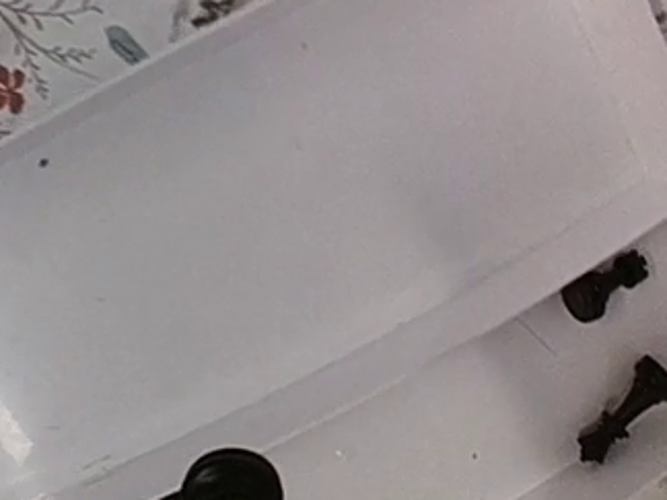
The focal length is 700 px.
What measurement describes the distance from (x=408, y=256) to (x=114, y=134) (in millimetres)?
93

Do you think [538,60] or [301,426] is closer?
[301,426]

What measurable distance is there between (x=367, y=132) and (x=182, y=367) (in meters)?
0.088

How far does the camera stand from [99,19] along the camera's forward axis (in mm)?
184

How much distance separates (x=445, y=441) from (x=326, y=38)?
0.131 meters

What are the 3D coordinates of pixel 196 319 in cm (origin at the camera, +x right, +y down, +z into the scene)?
(-4.0, 2.1, 20.2)

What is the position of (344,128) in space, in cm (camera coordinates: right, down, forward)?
(0.3, -3.5, 20.0)

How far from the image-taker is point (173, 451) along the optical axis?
20.1 centimetres

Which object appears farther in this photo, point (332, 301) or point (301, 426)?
point (332, 301)

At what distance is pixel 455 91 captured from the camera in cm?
20.3

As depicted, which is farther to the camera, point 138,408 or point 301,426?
point 138,408

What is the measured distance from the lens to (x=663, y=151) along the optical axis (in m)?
0.203

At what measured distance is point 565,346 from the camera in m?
0.224

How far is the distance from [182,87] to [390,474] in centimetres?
13.7

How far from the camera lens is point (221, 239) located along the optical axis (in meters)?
0.199

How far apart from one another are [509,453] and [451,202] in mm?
88

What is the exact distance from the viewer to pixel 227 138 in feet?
0.639

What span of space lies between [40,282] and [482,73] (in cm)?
14.5

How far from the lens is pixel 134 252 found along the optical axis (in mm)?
196

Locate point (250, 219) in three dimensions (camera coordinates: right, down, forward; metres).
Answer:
(-0.024, -0.009, 0.199)

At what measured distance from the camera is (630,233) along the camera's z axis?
0.192 m
